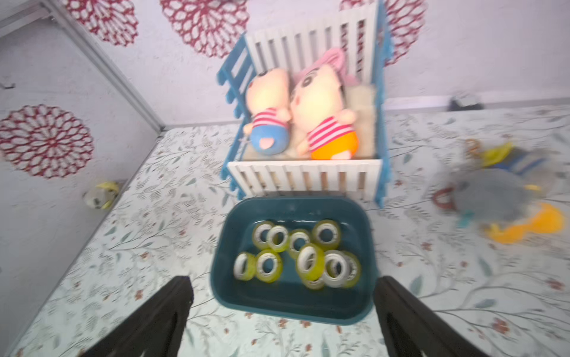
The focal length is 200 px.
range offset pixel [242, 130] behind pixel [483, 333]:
20.0 centimeters
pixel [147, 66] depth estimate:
59.5 centimeters
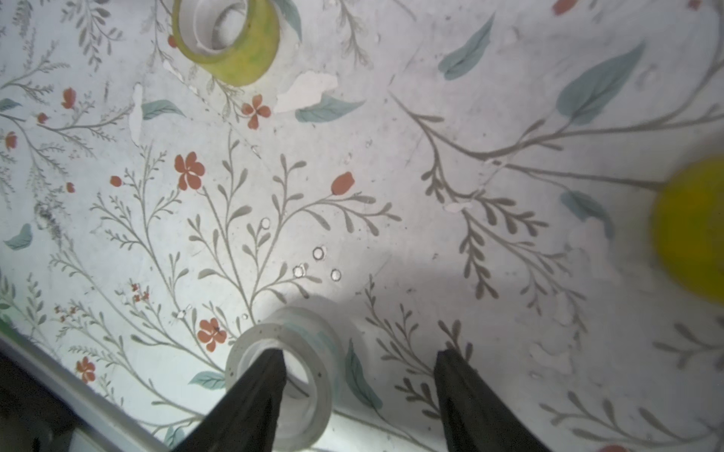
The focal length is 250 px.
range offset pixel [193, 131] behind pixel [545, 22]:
3.9 centimeters
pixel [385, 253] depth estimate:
10.8 centimeters
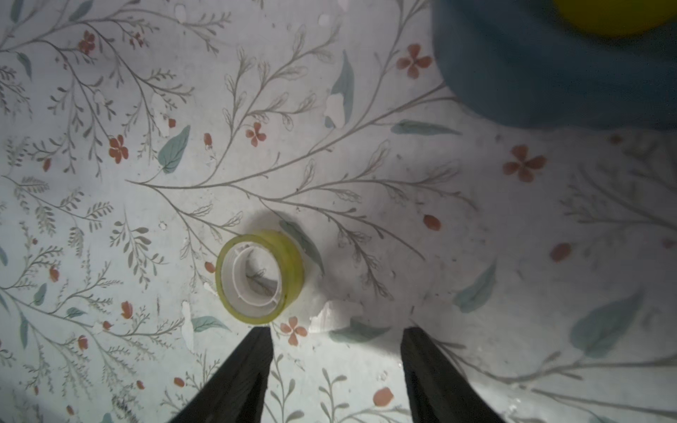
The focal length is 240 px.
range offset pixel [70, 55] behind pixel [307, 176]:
4.8 centimeters
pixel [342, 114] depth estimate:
12.2 centimeters
